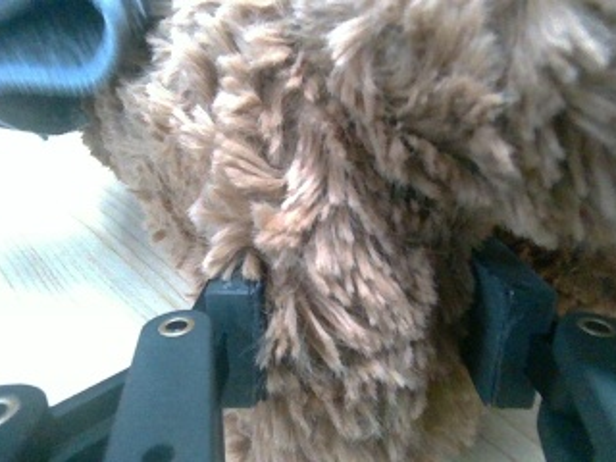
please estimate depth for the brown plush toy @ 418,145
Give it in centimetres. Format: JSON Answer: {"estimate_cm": 6.8}
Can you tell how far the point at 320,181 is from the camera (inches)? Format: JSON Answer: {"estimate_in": 2.8}
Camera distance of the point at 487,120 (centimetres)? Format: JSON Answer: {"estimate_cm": 6.1}
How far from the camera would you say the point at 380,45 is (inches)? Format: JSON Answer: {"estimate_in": 2.5}
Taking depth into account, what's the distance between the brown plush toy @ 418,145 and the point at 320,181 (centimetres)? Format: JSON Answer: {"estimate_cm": 1.7}
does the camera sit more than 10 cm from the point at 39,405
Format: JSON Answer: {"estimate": false}
